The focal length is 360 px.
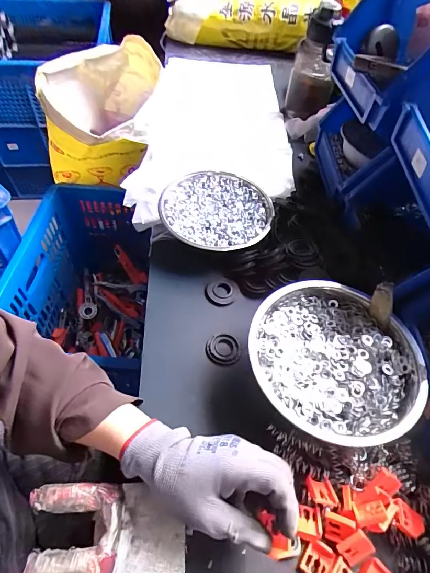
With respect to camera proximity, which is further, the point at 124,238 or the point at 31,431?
the point at 124,238

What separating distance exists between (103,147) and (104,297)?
1.400ft

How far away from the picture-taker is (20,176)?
1.300 m

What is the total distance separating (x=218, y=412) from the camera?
0.418 meters

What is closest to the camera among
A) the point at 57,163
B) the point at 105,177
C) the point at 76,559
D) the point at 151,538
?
the point at 76,559

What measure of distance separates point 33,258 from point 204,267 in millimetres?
506

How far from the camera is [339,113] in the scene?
642 millimetres

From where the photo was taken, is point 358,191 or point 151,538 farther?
point 358,191

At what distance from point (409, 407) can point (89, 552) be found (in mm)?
330

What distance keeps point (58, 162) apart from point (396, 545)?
89.3cm

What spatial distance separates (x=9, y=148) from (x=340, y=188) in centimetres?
116.7

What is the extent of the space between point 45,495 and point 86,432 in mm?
61

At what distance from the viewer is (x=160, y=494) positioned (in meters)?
0.303

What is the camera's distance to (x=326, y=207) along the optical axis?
0.566m

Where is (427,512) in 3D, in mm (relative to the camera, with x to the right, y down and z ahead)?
(210, 224, 357)

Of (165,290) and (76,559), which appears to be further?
(165,290)

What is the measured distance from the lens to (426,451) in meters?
0.365

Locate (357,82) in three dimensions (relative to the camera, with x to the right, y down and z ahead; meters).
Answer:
(0.205, -0.295, 0.522)

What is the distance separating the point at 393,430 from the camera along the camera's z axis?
0.344m

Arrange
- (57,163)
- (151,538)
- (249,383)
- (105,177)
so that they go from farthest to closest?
(105,177), (57,163), (249,383), (151,538)

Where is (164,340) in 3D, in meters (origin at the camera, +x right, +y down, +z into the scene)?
(-0.065, 0.070, 0.467)

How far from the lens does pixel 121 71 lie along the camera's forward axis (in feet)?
3.038

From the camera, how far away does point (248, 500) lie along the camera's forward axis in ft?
1.053
